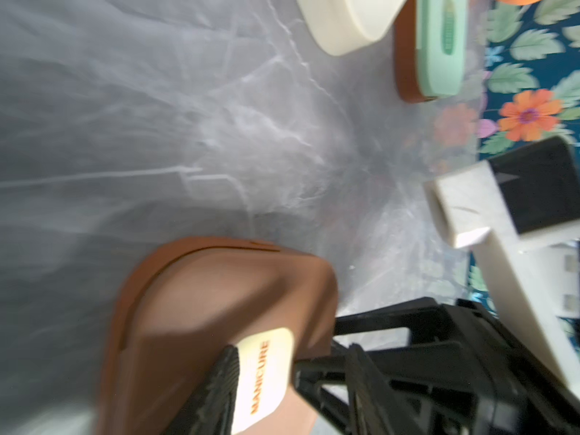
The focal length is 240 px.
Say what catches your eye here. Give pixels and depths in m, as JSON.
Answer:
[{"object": "mint green case", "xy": [443, 49], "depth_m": 0.213}, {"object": "cream case", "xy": [352, 26], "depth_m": 0.128}]

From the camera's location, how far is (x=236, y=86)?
114 mm

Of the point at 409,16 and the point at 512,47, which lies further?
the point at 512,47

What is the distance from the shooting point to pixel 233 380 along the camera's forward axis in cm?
8.7

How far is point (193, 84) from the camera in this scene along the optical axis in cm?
10.1

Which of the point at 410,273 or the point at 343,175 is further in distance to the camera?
the point at 410,273

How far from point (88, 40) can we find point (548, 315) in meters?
0.188

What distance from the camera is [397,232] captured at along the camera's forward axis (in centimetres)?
25.4

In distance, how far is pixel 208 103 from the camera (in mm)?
105

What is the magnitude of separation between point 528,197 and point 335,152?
0.104 metres

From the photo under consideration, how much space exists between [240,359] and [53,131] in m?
0.095

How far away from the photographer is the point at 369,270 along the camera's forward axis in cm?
21.9

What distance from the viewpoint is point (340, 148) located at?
0.561ft

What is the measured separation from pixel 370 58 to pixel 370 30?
0.057 m

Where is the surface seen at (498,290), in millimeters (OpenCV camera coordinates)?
(97, 32, 110)

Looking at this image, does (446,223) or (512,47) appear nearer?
(446,223)

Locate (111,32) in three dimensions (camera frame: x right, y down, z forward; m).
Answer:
(-0.059, -0.057, 0.082)

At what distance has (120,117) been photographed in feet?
0.281
